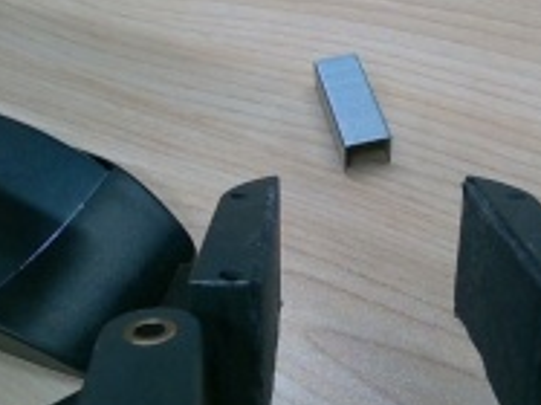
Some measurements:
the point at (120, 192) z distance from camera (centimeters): 15
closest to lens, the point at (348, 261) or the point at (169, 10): point at (348, 261)
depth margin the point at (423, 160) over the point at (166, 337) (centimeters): 9
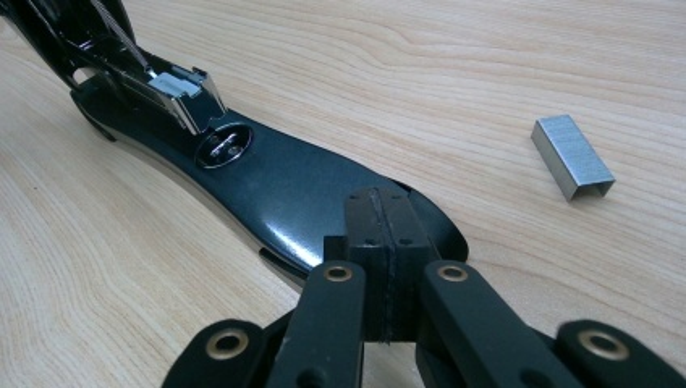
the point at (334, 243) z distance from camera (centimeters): 9
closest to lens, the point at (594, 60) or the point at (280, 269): point at (280, 269)
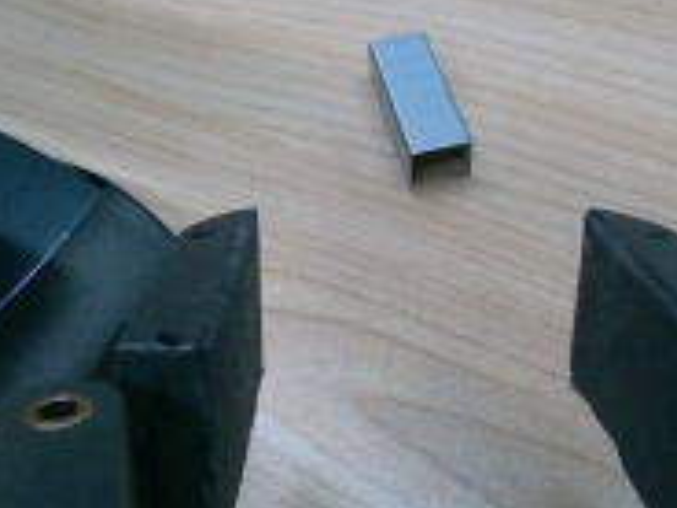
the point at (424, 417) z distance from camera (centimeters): 13
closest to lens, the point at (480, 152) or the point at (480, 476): point at (480, 476)
